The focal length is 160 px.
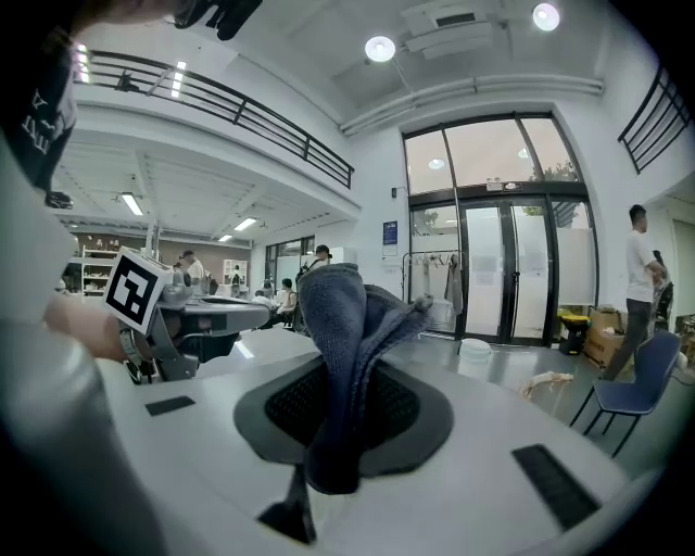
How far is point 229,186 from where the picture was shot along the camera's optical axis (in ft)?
7.849

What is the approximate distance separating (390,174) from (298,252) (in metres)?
3.436

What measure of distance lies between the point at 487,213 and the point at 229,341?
3.381m

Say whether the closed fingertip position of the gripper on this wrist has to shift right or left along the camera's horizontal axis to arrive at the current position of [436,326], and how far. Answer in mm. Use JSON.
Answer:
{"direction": "right", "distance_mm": 1605}

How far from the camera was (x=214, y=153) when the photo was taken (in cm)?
134.2

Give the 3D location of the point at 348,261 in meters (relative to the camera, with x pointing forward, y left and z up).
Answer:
(3.251, -0.015, 0.237)

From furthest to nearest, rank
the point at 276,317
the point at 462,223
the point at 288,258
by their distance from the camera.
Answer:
the point at 288,258 → the point at 276,317 → the point at 462,223

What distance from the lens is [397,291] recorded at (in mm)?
2849

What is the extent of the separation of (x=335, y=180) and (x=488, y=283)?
3171 millimetres

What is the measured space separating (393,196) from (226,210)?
379.3cm

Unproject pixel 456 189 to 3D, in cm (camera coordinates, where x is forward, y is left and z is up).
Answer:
(243.0, -194.2, 148.6)

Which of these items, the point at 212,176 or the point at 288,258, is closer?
the point at 212,176

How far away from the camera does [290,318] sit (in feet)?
10.420

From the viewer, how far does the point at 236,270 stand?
5.574 m

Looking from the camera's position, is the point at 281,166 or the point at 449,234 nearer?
the point at 281,166

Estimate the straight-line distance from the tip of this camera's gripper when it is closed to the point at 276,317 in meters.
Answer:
3.361

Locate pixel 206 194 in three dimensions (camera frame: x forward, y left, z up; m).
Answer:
(2.548, 2.840, 1.583)

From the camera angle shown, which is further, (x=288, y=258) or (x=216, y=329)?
(x=288, y=258)

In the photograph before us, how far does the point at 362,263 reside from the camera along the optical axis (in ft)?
10.940

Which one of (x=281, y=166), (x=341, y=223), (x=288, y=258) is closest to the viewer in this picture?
(x=281, y=166)

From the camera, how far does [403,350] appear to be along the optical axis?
2.218m

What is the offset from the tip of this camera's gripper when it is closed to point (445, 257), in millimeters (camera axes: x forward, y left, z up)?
(2354, -1619, 301)

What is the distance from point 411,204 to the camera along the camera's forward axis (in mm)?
2957

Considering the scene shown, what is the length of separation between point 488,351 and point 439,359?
195.3 centimetres

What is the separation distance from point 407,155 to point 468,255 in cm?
245.4

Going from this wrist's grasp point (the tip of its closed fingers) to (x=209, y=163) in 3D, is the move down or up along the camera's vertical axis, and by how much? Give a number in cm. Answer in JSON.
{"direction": "up", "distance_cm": 139.8}

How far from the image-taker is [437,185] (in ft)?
8.812
